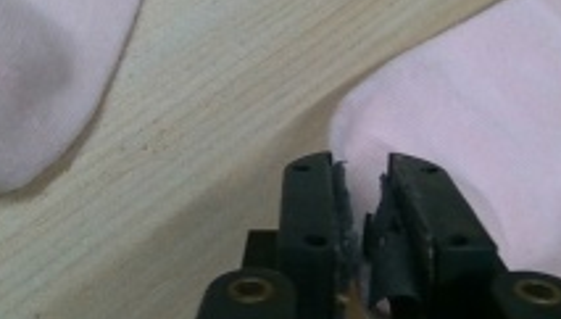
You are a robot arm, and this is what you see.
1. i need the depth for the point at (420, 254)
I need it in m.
About 0.080 m from the camera.
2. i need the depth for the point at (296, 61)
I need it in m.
About 0.135 m from the camera.
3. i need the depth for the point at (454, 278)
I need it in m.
About 0.074 m from the camera.
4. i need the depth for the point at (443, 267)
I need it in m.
About 0.074 m from the camera.
